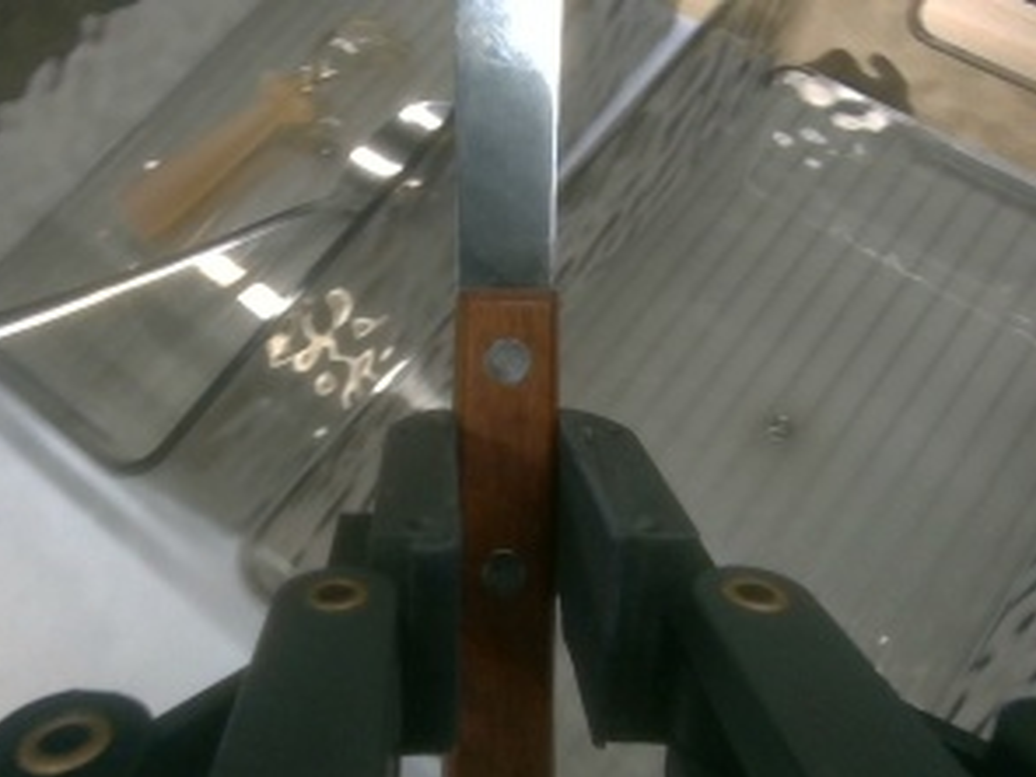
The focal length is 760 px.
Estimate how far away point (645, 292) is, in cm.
25.4
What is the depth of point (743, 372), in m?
0.240
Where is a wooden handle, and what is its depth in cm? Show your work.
Pixel: (166, 197)
Edge pixels: (132, 223), (302, 89)
Span in the image = √((302 − 132)² + (223 − 89)²) = 216 px
Physical span ≈ 8.2 cm
Depth = focal length × physical span / span in the image = 760 × 8.2 / 216 = 28.9 cm
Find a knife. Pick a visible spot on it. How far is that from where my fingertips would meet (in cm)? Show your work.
Where the fingertips would meet: at (496, 479), depth ≈ 11.2 cm
Knife: at (502, 761), depth ≈ 8.9 cm
Ahead = object depth − fingertip depth = 8.9 − 11.2 = -2.3 cm
Right of the fingertips ≈ -0.1 cm
Down from the fingertips ≈ 3.1 cm
Distance = √(ahead² + right² + down²) = √((-2.3)² + (-0.1)² + 3.1²) = 3.9 cm
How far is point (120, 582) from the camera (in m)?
0.236
